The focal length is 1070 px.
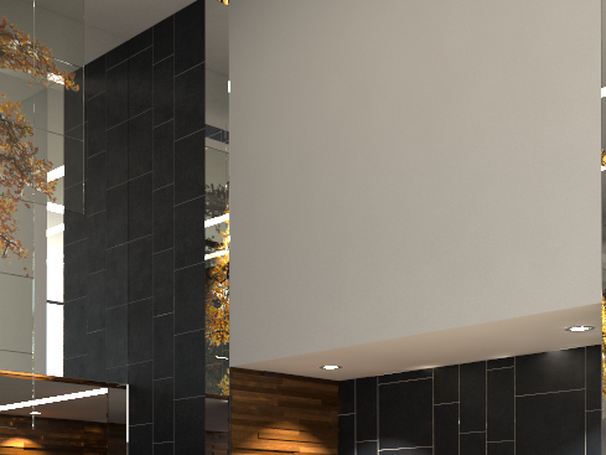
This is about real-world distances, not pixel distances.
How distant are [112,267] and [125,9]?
216cm

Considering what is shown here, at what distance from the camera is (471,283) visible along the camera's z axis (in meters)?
7.23

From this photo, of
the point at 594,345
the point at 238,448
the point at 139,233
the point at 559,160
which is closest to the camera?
the point at 559,160

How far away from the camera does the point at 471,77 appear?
299 inches

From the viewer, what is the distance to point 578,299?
263 inches

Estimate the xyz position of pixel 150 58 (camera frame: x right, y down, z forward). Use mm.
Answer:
(-1370, -1449, 10150)

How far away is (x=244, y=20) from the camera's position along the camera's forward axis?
30.6 feet

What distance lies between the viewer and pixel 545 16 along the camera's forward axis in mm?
7286

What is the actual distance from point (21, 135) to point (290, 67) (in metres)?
2.12

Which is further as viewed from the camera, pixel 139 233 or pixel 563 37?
pixel 139 233

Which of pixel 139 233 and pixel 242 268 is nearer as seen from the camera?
pixel 242 268

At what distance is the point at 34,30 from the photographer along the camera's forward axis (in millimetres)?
8536

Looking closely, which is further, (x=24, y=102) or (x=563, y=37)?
(x=24, y=102)

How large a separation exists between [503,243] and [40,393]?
5036mm

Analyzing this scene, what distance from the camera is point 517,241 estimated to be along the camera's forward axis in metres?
7.06

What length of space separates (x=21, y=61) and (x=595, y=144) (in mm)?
4166

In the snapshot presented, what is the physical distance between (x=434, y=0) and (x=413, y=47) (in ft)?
1.01

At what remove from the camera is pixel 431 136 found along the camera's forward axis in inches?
304

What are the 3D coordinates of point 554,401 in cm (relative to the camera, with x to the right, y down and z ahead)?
(186, 127, 807)

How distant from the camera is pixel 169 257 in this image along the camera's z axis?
948 cm

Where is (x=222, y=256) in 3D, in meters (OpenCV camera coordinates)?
(-0.66, 0.23, 9.00)

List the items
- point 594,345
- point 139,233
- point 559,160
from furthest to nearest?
point 139,233, point 594,345, point 559,160

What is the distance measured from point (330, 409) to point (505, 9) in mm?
3569
